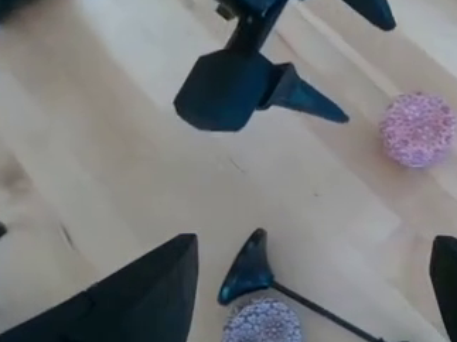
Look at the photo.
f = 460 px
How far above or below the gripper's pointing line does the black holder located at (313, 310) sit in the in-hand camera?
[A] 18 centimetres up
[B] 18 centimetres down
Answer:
[B]
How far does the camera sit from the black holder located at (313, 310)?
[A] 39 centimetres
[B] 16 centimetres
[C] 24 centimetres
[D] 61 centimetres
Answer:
[A]
